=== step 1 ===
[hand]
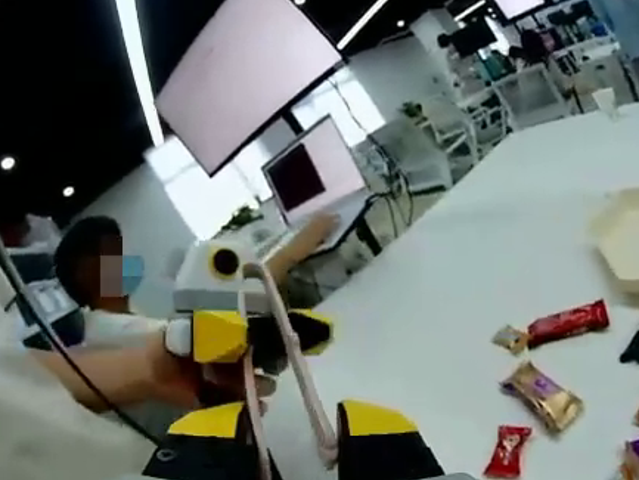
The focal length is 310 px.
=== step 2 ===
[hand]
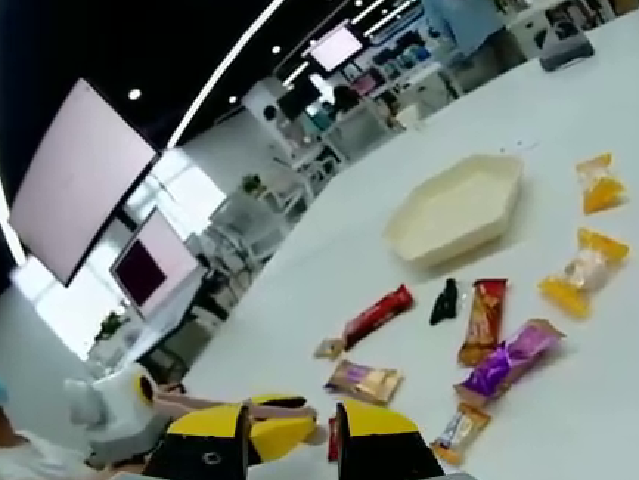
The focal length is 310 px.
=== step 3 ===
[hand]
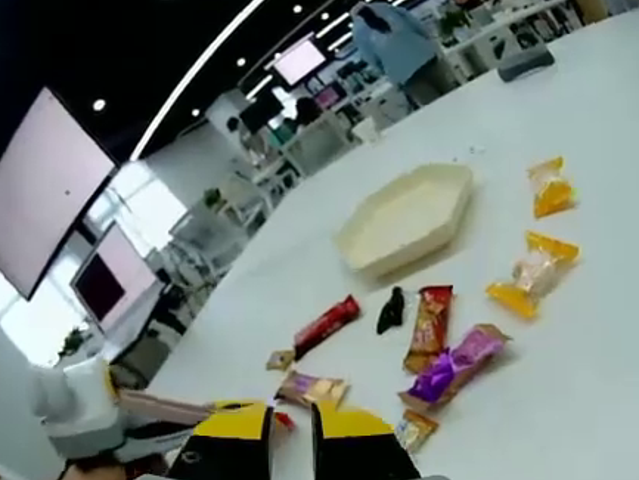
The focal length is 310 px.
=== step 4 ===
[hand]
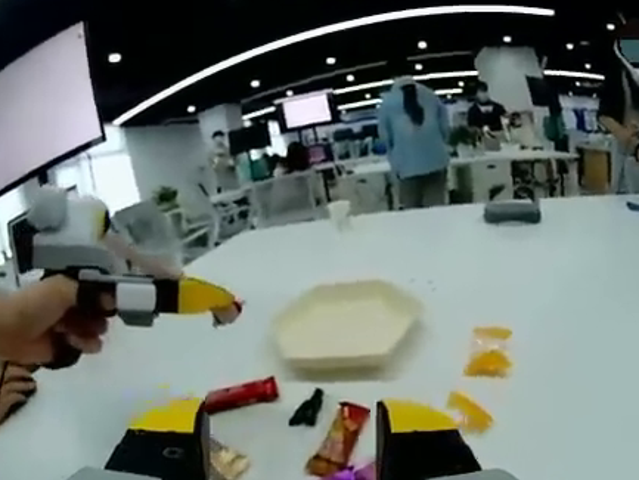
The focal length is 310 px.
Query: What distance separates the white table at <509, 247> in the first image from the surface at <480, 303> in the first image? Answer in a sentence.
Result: I get 0.13 metres.
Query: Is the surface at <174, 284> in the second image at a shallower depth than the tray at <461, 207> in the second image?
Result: Nope
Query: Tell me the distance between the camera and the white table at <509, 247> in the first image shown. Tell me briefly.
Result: Depth: 0.43 metres.
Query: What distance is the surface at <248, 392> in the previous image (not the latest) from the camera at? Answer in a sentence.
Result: Its depth is about 0.34 metres.
